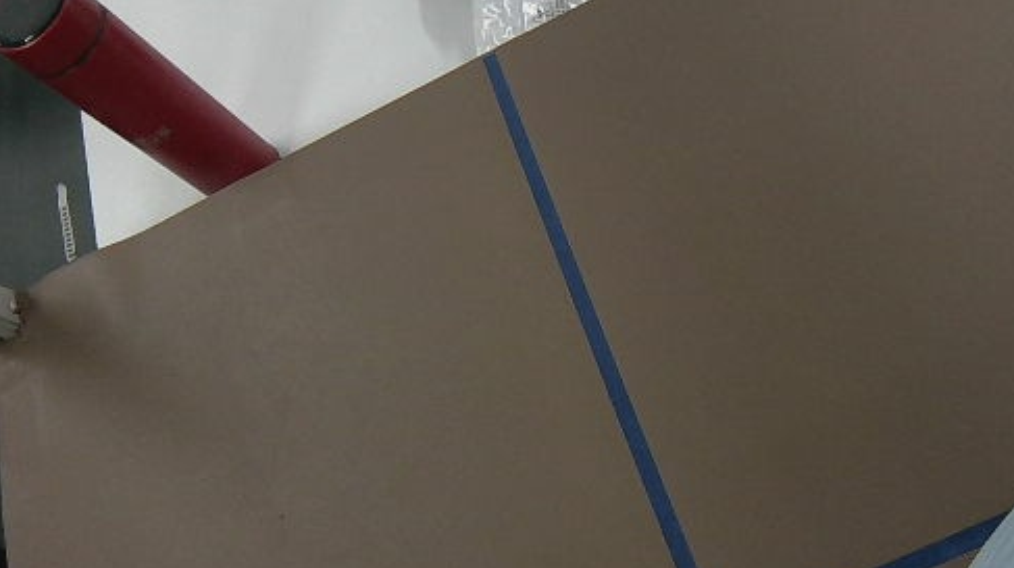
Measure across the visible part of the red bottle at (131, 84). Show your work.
True size: about 6.2 cm
Edge pixels: (100, 123), (158, 53)
Apparent size = sqrt((158 - 100)^2 + (123 - 53)^2) = 91 px
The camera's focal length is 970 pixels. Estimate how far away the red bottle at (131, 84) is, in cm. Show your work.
Distance from the camera = focal length * true size / apparent size = 970 * 6.2 / 91 = 66.1 cm
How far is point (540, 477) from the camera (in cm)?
52.5
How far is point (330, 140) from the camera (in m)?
0.65
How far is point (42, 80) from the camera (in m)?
0.62
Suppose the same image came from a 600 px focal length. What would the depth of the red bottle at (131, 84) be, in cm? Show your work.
Distance from the camera = focal length * true size / apparent size = 600 * 6.2 / 91 = 40.9 cm
